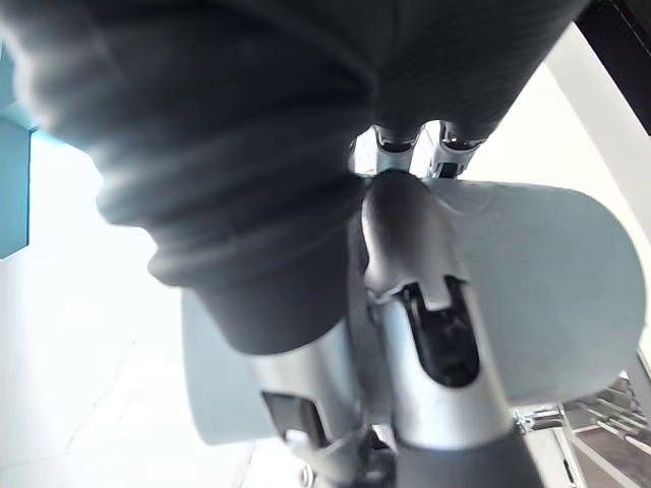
Query: Need to know the nearer one: the surface at 476,348 or the surface at 629,341.
Result: the surface at 476,348
Query: Find out if the surface at 535,197 is farther than 22 cm from the camera
Result: no
Query: What is the direct line distance between the surface at 107,107 and the surface at 629,341?
Result: 14.6 cm
Query: Find how much deeper the surface at 489,365 is than the surface at 107,107 in this image.
Result: 2.6 cm
Query: Is the surface at 451,265 less than 10 cm out from the lens?
Result: yes
Query: distance camera the surface at 401,56
Result: 5.9 cm
Query: Distance, the surface at 535,197 to the surface at 401,56?
Result: 7.3 cm
